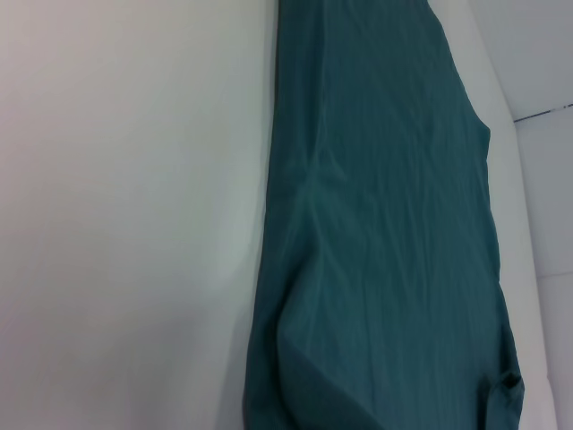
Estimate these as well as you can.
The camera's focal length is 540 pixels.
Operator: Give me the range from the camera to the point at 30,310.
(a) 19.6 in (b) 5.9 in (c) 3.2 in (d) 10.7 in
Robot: (b) 5.9 in
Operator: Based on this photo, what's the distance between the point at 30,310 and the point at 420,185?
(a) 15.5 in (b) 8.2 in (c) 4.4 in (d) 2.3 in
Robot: (a) 15.5 in
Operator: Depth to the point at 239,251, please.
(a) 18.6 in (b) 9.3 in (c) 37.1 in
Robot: (b) 9.3 in
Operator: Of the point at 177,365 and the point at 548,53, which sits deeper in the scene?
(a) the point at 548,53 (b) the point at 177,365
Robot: (a) the point at 548,53
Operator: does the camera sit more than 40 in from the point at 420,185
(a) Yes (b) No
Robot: (b) No
